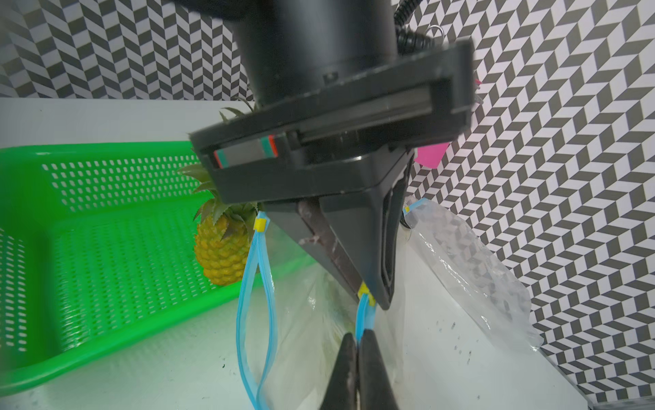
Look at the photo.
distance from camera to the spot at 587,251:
436 mm
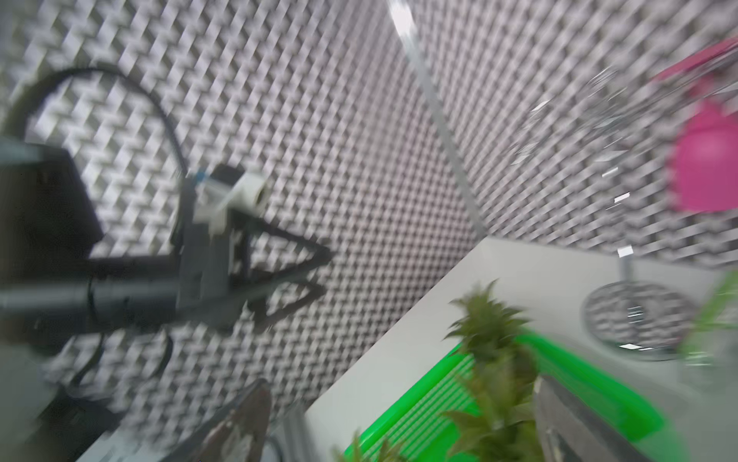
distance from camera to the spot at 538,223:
693 mm
